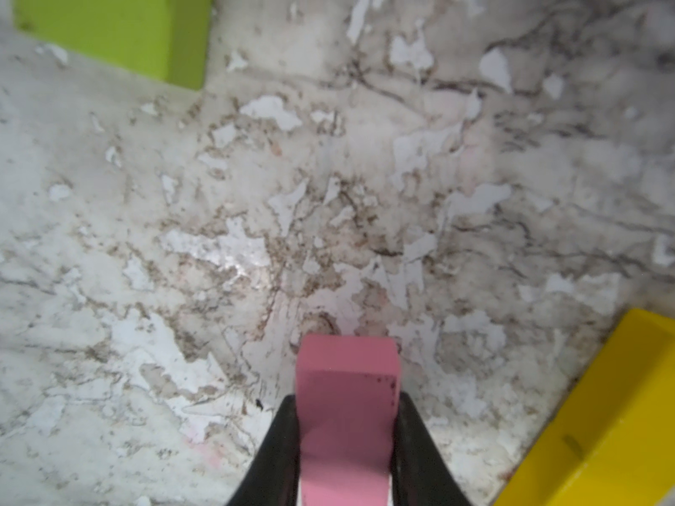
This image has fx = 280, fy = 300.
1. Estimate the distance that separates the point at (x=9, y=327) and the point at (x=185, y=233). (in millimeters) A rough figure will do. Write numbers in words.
Seventy-six millimetres.
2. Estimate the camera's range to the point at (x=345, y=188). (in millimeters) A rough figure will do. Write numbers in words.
Seventy-five millimetres.
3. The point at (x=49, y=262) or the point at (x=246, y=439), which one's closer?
The point at (x=49, y=262).
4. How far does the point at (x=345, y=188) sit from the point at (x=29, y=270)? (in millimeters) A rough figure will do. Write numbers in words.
One hundred two millimetres.
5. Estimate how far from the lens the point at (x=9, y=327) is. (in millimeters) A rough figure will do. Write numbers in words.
Ninety-seven millimetres.
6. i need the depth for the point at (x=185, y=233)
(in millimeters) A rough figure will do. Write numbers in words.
Eighty-two millimetres.
